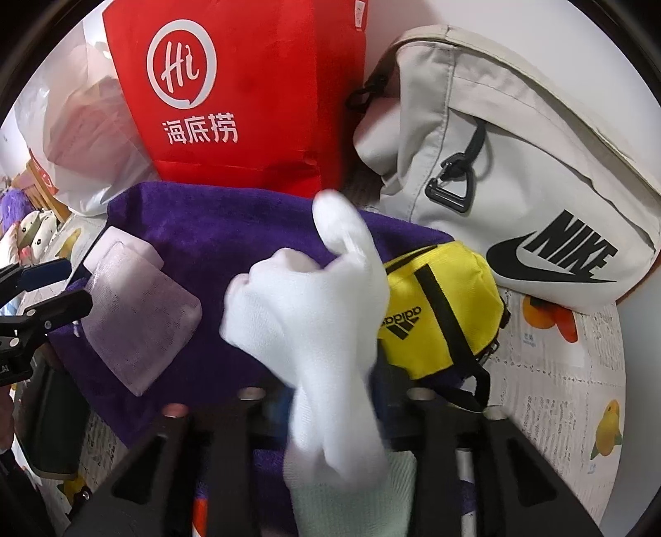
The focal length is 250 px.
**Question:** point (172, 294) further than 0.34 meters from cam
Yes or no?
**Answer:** No.

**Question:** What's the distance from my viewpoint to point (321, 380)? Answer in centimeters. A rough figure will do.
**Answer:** The depth of point (321, 380) is 8 centimeters.

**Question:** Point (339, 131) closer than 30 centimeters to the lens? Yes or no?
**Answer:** Yes.

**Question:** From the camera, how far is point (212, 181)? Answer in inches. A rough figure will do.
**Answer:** From where the picture was taken, point (212, 181) is about 8 inches away.

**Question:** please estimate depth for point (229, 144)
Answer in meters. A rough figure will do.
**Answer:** Point (229, 144) is at a depth of 0.17 meters.

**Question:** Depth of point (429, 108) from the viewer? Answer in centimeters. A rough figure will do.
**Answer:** Relative to the camera, point (429, 108) sits at a depth of 13 centimeters.

